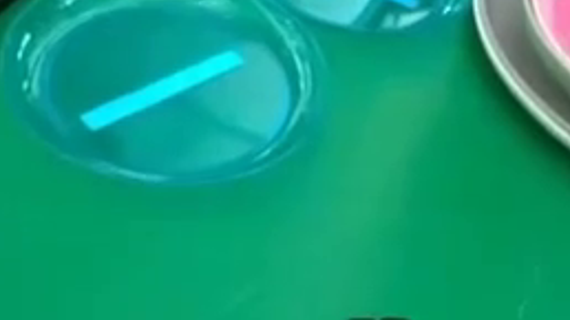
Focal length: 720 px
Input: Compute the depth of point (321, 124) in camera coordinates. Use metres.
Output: approximately 0.373 metres
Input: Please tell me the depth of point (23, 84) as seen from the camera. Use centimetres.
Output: approximately 35.2 centimetres
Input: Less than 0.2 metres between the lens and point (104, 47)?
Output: nope
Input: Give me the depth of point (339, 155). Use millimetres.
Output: approximately 361 millimetres
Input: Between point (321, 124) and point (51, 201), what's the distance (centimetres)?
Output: approximately 13.9 centimetres
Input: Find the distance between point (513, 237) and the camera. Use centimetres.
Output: approximately 34.2 centimetres
